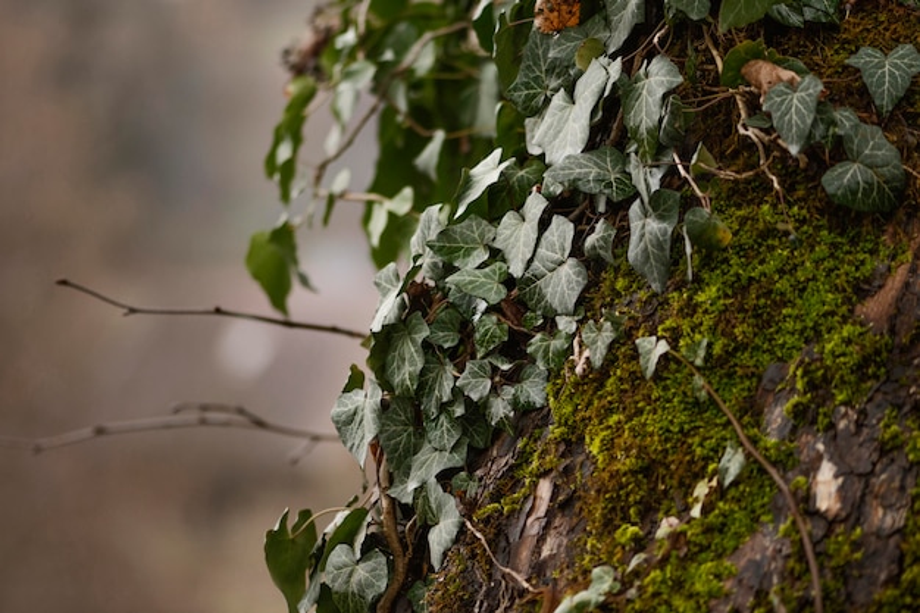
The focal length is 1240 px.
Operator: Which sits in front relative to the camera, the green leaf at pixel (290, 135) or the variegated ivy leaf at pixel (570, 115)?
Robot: The variegated ivy leaf.
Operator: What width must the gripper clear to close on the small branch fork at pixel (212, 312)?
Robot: 0.5 cm.
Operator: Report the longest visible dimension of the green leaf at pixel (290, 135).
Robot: 6.9 cm.
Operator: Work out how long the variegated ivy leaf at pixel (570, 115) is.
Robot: 4.4 cm.
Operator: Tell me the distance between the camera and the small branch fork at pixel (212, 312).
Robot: 60.1 cm.
